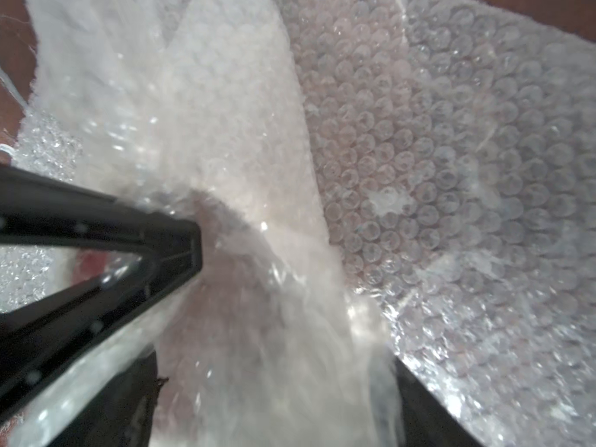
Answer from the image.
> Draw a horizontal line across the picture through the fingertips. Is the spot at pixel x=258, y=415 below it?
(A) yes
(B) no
A
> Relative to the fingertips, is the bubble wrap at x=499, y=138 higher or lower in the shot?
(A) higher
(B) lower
A
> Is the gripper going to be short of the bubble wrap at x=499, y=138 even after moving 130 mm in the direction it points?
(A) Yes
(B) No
B
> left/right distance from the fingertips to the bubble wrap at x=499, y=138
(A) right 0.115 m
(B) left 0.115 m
A
